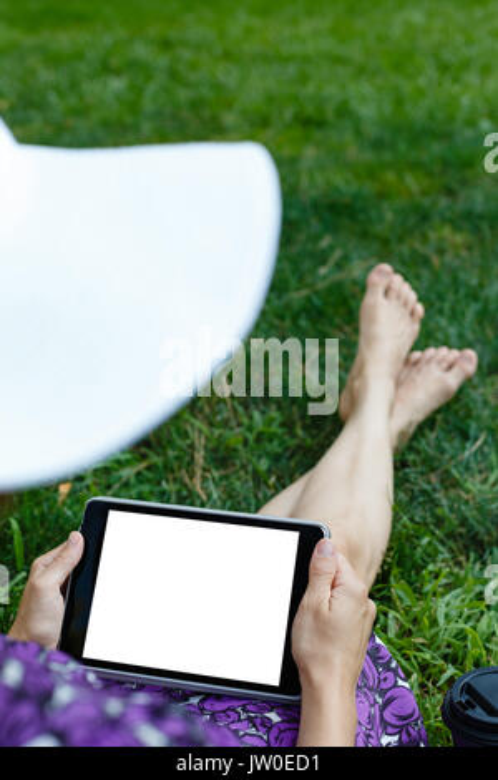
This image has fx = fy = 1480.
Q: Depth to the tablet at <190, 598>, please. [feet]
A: approx. 4.0 feet
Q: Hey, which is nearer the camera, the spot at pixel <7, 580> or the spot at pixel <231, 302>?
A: the spot at pixel <231, 302>
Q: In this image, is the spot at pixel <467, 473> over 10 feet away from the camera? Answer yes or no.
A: no
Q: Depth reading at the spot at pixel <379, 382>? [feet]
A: approx. 5.4 feet
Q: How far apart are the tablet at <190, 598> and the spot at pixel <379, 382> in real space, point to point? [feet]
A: approx. 1.6 feet
